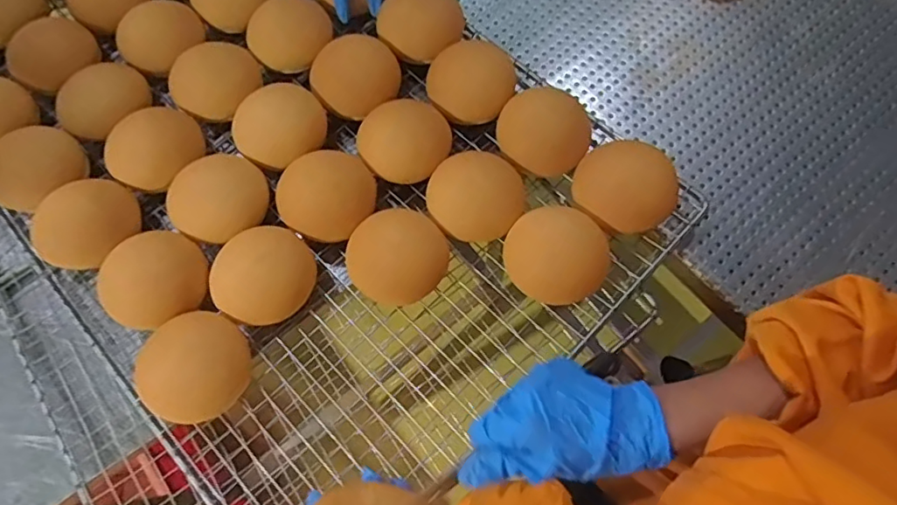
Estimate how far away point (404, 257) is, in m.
0.510
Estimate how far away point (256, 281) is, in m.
0.512
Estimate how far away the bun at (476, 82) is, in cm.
62.2
